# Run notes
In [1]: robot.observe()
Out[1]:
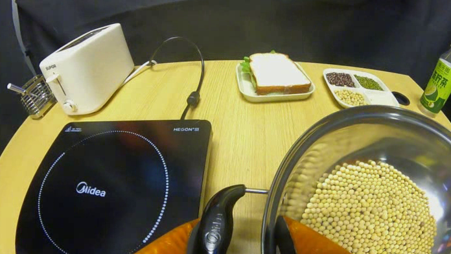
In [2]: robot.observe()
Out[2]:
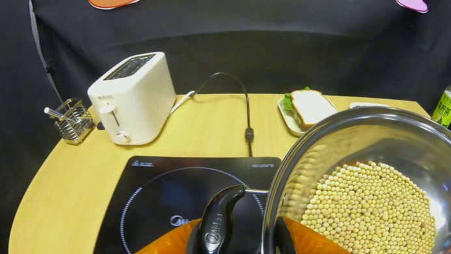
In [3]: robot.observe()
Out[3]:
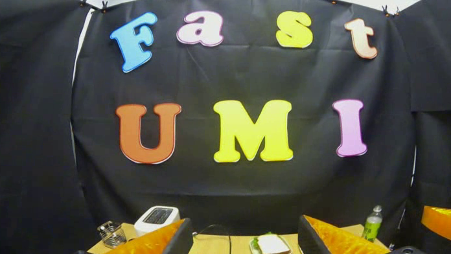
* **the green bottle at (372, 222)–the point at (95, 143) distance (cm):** 120
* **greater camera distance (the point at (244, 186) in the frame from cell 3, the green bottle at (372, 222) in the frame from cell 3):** point at (244, 186) in the frame from cell 3
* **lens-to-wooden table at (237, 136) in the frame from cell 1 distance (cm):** 30
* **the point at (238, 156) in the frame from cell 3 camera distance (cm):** 86
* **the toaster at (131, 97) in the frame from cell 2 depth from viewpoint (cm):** 35
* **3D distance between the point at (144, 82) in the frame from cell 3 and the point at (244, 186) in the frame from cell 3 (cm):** 69
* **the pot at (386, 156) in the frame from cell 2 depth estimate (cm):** 19
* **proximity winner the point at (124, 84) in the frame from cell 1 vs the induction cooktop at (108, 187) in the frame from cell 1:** induction cooktop at (108, 187) in the frame from cell 1
